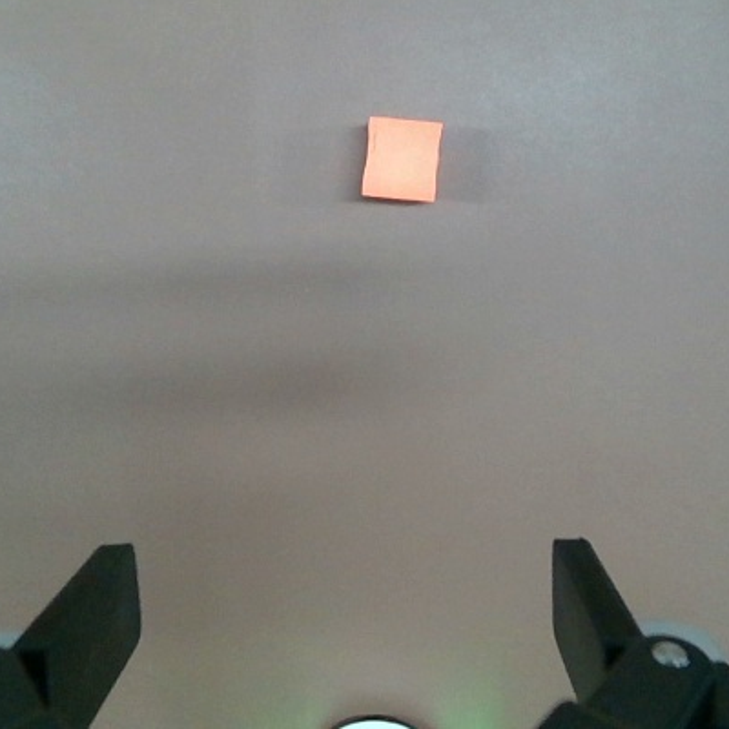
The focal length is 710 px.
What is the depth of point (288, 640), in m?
0.722
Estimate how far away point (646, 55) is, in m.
0.602
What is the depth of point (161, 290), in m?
0.658
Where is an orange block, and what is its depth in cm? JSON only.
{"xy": [401, 144], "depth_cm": 57.1}
